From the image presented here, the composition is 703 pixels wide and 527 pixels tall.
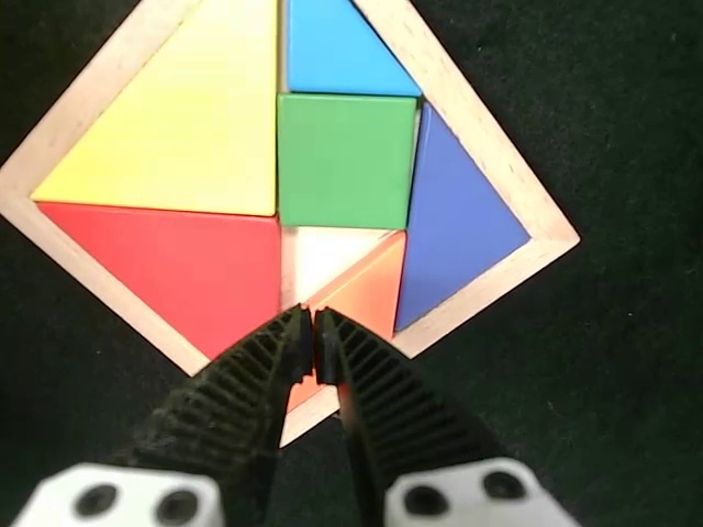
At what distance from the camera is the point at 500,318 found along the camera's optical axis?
6.26 inches

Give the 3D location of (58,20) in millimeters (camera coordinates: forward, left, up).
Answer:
(126, 72, 60)

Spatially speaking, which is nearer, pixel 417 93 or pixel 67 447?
pixel 417 93

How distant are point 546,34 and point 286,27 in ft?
0.217

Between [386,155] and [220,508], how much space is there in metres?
0.091

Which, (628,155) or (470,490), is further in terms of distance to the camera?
(628,155)

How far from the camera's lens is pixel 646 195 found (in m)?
0.144

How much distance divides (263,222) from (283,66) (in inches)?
1.67

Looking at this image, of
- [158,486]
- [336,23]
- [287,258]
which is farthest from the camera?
[287,258]

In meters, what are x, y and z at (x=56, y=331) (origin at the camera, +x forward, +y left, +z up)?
(0.160, 0.092, -0.024)

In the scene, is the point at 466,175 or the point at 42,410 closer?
the point at 466,175

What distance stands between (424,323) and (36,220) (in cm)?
11.7

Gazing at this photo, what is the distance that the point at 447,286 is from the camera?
14.6 centimetres

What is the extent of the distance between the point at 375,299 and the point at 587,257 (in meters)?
0.065

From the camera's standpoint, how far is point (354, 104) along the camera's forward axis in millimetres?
127

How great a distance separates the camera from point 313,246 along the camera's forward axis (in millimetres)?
148

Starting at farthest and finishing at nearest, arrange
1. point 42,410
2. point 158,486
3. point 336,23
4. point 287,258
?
point 42,410, point 287,258, point 336,23, point 158,486

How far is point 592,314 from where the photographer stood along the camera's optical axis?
0.158 metres

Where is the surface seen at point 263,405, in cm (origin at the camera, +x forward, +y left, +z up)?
(9.4, 1.6, -2.8)

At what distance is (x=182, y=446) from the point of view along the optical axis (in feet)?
0.278

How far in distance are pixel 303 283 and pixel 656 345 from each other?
11.6 centimetres

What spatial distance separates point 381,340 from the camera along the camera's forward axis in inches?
4.57

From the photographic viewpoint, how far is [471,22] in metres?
0.127
